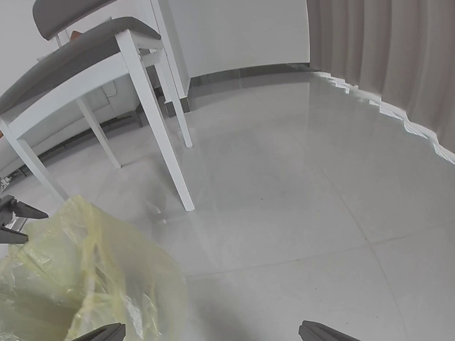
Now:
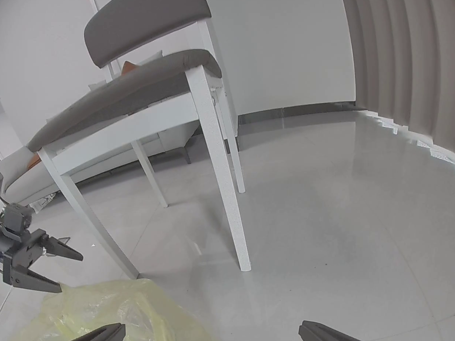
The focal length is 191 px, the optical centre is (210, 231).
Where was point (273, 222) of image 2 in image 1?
[216, 169]
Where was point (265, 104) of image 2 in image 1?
[219, 66]
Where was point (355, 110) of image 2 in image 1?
[310, 71]
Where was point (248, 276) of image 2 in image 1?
[193, 214]
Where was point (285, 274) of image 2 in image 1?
[225, 209]
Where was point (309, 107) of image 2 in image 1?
[263, 68]
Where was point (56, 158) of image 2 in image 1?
[12, 123]
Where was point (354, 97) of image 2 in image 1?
[308, 59]
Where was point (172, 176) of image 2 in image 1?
[125, 140]
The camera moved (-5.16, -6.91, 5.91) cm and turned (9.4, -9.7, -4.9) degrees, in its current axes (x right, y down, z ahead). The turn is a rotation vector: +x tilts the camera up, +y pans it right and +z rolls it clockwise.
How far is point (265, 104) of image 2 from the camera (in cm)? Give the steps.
Match in image 1: (219, 66)
Lens distortion: too large to triangulate
Estimated depth ~ 145.3 cm
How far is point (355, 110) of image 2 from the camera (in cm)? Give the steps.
Match in image 1: (310, 71)
Lens distortion: too large to triangulate
Estimated depth ~ 130.2 cm
